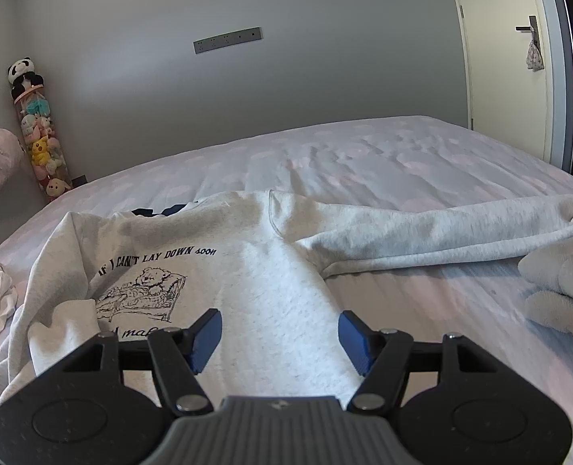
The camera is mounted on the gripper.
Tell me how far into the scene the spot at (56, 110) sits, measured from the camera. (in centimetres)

154.5

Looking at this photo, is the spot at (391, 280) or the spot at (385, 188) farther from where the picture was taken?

spot at (385, 188)

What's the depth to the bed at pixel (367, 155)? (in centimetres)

68.5

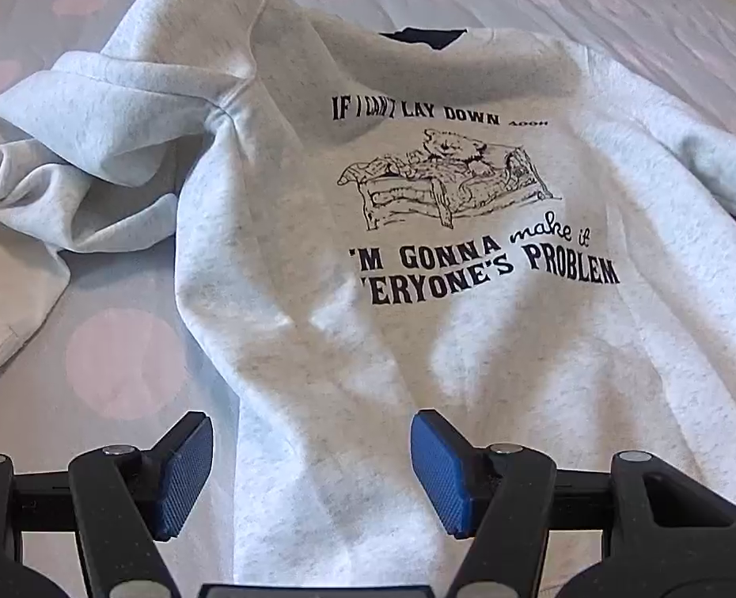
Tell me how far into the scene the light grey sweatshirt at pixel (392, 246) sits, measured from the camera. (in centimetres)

35.9

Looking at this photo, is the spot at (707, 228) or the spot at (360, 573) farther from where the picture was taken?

spot at (707, 228)

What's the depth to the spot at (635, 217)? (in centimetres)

41.0

